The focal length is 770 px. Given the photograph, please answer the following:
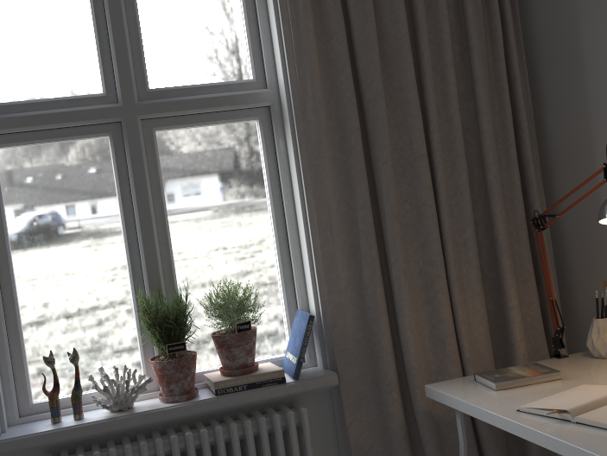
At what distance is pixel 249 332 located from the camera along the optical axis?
2.49 metres

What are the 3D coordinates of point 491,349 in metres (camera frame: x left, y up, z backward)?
(-0.65, -0.42, -2.67)

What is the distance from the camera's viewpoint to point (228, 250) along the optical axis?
2662mm

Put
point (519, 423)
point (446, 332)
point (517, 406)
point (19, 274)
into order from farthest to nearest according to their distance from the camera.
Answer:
point (446, 332) > point (19, 274) > point (517, 406) > point (519, 423)

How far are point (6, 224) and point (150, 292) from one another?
513 mm

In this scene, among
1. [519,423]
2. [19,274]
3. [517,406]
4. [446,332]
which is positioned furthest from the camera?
[446,332]

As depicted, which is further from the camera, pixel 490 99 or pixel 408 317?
pixel 490 99

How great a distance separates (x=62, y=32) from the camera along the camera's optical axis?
8.20 feet

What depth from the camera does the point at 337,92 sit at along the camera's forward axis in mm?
2547

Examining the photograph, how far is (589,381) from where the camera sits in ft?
7.36

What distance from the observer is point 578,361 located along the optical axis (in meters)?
2.49

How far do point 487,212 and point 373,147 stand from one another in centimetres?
50

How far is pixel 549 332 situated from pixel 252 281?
3.47 feet

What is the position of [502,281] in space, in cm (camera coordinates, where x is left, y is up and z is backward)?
(-68, -18, -265)

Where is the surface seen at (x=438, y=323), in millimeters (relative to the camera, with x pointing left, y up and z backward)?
(-453, -322, -2612)

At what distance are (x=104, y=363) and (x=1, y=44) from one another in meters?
1.10

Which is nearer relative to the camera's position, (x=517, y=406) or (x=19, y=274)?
(x=517, y=406)

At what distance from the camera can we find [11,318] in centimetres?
241

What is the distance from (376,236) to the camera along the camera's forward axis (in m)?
2.63

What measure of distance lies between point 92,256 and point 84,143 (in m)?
0.38

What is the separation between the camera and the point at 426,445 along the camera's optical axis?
2.54 m

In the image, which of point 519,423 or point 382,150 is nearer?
point 519,423

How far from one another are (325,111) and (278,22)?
354 millimetres
